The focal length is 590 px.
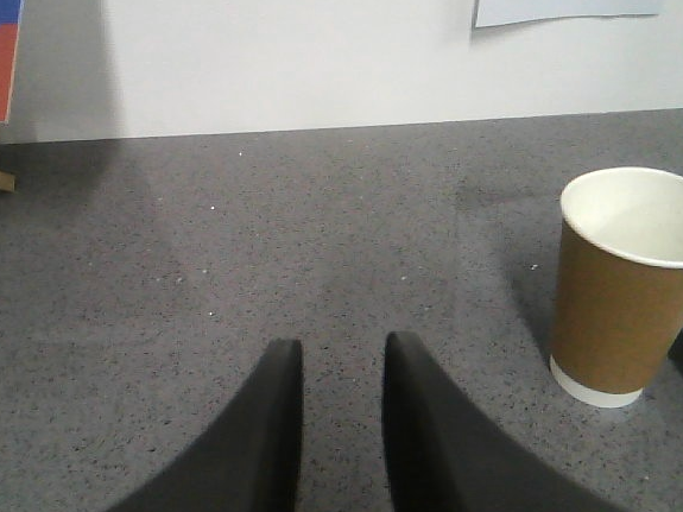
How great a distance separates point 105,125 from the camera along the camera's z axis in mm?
680

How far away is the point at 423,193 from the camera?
57.5cm

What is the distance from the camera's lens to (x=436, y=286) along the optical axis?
46.8cm

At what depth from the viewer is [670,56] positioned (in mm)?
655

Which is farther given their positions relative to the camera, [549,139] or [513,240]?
[549,139]

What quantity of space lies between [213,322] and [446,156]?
1.048ft

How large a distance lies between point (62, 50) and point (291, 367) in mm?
630

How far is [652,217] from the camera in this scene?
1.161 feet

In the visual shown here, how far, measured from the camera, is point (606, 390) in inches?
14.31

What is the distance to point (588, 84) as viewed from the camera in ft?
2.206

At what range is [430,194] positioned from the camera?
1.878 ft

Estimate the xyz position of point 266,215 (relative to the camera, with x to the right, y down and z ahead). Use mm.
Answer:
(-71, -39, 556)

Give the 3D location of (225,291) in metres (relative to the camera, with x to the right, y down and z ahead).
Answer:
(-0.094, 0.029, 0.475)

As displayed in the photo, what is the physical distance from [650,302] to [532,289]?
157 mm

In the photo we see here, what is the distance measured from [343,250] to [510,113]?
31.6 cm

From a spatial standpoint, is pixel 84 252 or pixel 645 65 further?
pixel 645 65

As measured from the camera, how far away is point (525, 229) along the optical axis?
52.2 centimetres

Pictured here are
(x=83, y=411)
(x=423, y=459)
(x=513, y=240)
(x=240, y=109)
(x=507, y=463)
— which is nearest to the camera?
(x=507, y=463)

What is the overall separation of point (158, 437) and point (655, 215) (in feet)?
1.094

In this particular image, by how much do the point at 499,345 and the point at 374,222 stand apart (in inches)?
6.77

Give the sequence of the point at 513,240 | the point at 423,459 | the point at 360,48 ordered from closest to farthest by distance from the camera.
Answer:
the point at 423,459
the point at 513,240
the point at 360,48

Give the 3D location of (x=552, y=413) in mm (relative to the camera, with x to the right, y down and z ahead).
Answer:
(133, 99, 374)

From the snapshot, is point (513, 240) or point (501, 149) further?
point (501, 149)
